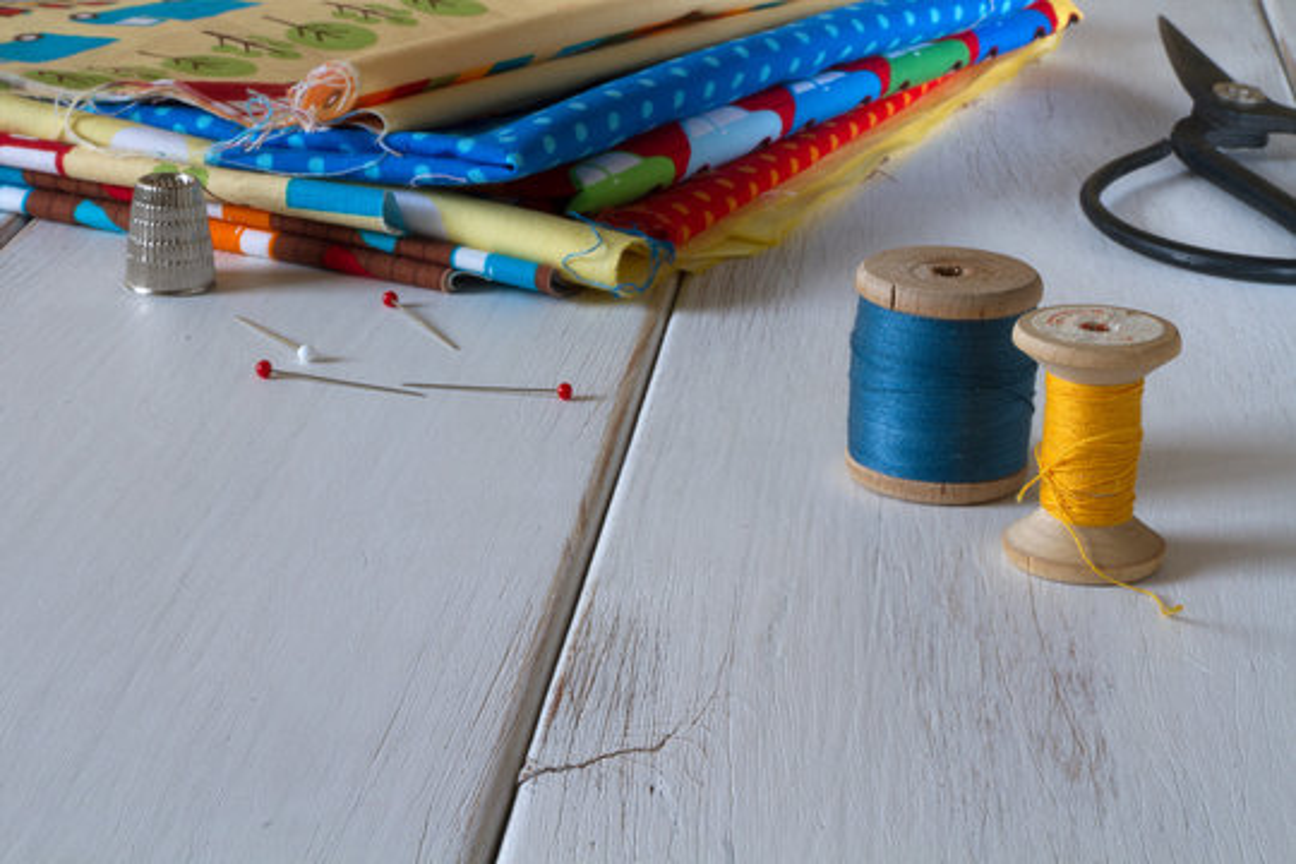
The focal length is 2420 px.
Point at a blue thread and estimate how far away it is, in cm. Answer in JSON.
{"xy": [937, 397], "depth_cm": 38.4}
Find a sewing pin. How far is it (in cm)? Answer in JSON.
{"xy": [502, 390], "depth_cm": 43.5}
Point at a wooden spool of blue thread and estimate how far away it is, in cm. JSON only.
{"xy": [927, 330], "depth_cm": 38.0}
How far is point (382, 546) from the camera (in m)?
0.377
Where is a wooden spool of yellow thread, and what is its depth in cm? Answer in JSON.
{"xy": [1090, 445], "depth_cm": 36.4}
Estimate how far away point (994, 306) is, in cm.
37.8
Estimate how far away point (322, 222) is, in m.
0.506
